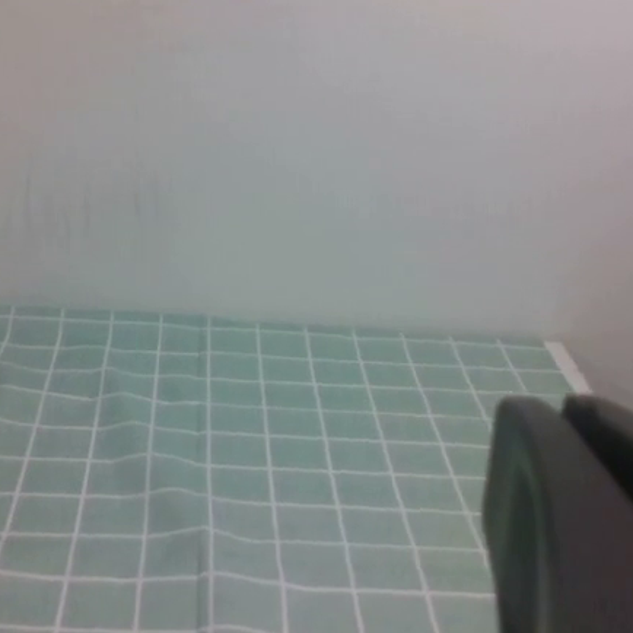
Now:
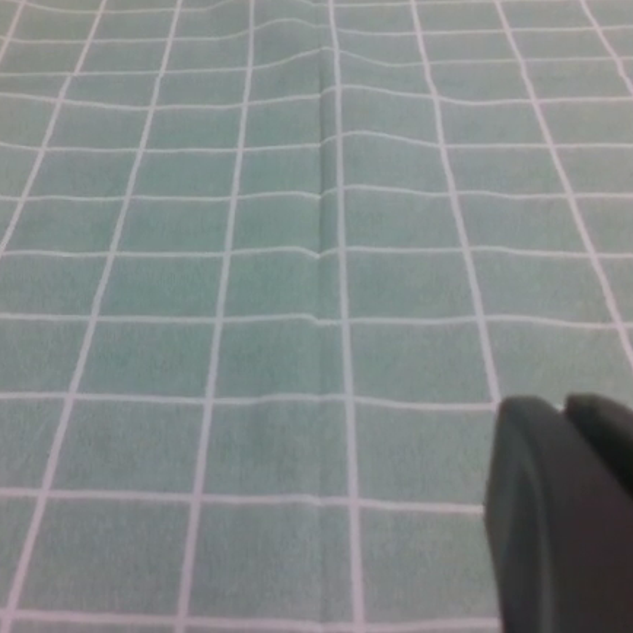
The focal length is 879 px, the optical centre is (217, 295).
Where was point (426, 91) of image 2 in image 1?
[276, 573]
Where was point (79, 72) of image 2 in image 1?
[8, 531]
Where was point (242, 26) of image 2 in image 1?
[140, 488]
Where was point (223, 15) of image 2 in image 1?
[125, 471]
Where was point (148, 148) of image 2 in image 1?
[62, 626]
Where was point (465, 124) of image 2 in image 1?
[303, 613]
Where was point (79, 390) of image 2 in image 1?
out of view
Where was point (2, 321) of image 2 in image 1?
out of view
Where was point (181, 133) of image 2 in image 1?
[89, 610]
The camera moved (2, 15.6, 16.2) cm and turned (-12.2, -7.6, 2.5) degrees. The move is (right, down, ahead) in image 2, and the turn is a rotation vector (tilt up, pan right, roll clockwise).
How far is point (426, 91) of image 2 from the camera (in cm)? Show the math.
Same point in image 1: (276, 573)
Lens distortion: small
Corrected for the turn = (276, 573) rotated by (12.2, 7.6, -2.5) degrees = (398, 375)
Shift in y = 375 - 91 = 284 px
Pixels from centre = 375 - 295 = 80 px
Depth = (focal length × move down - pixels from centre × move ahead) / shift = (879 × 15.6 - 80 × 16.2) / 284 = (13712.4 - 1296) / 284 = 12416.4 / 284 = 43.7 cm
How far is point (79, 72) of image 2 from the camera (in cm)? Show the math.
Same point in image 1: (8, 531)
Lens distortion: small
Corrected for the turn = (8, 531) rotated by (12.2, 7.6, -2.5) degrees = (139, 341)
Shift in y = 341 - 72 = 269 px
Pixels from centre = 341 - 295 = 46 px
Depth = (focal length × move down - pixels from centre × move ahead) / shift = (879 × 15.6 - 46 × 16.2) / 269 = (13712.4 - 745.2) / 269 = 12967.2 / 269 = 48.2 cm
